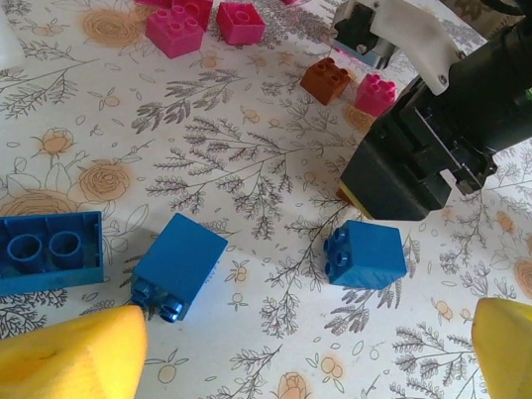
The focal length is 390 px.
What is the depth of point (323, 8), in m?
0.440
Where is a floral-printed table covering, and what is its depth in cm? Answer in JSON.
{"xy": [211, 135], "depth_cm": 27.9}
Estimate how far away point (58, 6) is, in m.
0.292
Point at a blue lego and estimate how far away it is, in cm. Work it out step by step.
Location: (33, 253)
Endpoints: (39, 214), (43, 291)
Size in pixels = sqrt((43 - 39)^2 + (291 - 214)^2) = 77 px
Actual size: about 3.6 cm
Distance from the camera = focal length * actual size / size in pixels = 390 * 3.6 / 77 = 18.2 cm
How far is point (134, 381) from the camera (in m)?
0.089
